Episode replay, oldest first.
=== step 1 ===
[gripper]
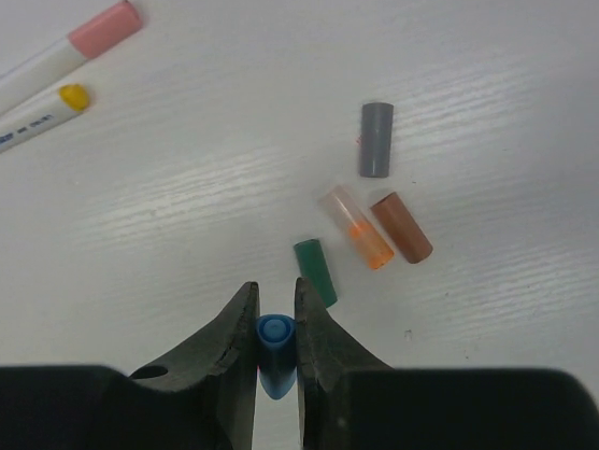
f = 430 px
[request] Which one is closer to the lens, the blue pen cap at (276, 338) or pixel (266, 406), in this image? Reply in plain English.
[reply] The blue pen cap at (276, 338).
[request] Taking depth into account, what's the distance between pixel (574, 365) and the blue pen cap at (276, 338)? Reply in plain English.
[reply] Estimated: 148 millimetres.
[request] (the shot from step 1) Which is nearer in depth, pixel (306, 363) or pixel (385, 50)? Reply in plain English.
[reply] Pixel (306, 363), it seems.
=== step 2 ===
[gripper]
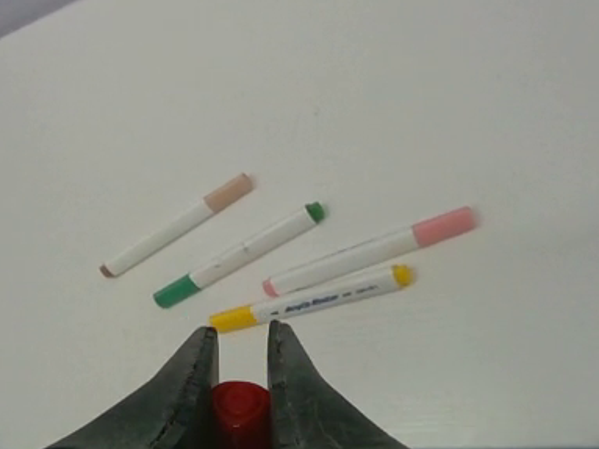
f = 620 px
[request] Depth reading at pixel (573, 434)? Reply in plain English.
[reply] Close to 270 millimetres.
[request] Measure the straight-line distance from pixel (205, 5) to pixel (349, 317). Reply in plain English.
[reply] Around 288 millimetres.
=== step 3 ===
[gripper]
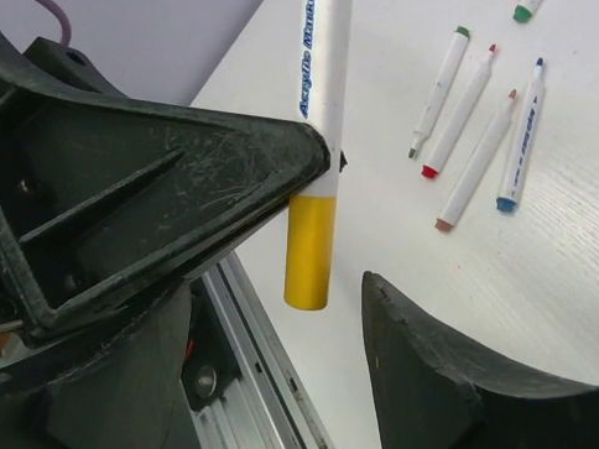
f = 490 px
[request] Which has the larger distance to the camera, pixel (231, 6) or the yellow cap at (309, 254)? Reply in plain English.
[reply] Pixel (231, 6) is the more distant one.
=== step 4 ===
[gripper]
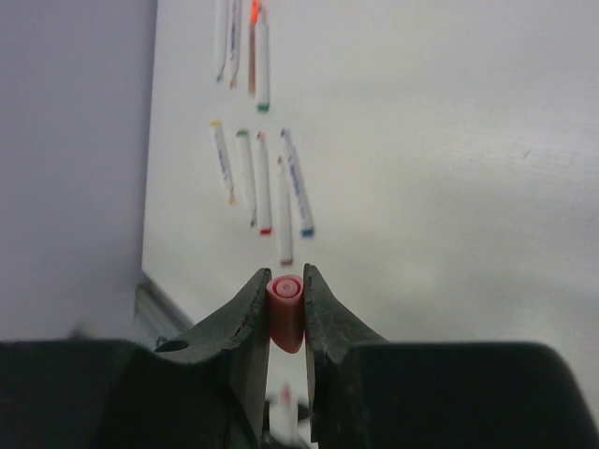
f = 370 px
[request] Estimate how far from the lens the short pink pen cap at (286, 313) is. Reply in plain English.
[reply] It's 118 millimetres away.
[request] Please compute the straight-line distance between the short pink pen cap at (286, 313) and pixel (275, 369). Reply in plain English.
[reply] The distance is about 313 millimetres.
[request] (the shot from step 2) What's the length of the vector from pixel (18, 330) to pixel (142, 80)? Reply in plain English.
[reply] ~216 millimetres
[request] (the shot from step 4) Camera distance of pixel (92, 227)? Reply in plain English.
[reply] About 661 millimetres from the camera.
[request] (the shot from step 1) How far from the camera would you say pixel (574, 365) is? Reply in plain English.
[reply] Roughly 185 millimetres from the viewpoint.
